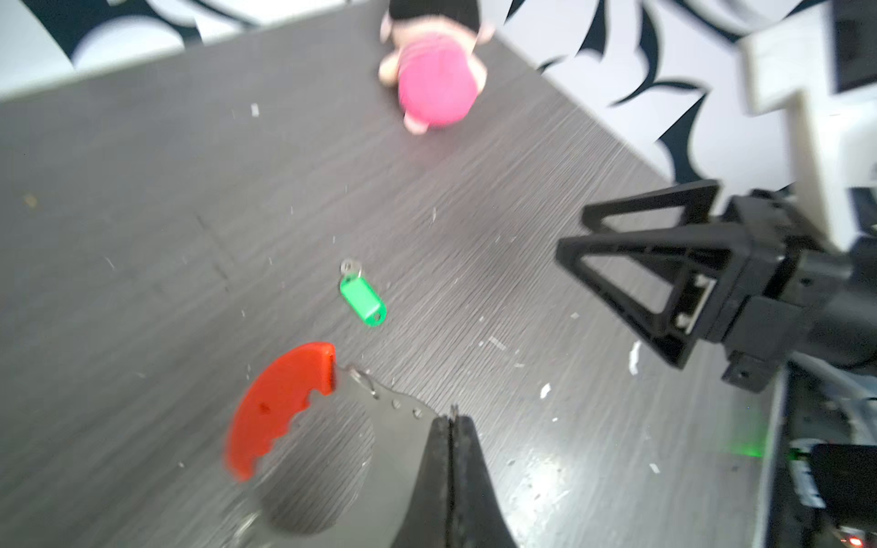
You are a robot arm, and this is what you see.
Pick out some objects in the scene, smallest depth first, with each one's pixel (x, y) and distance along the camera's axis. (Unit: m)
- green key tag: [366, 302], 0.262 m
- pink plush doll: [438, 75], 0.324 m

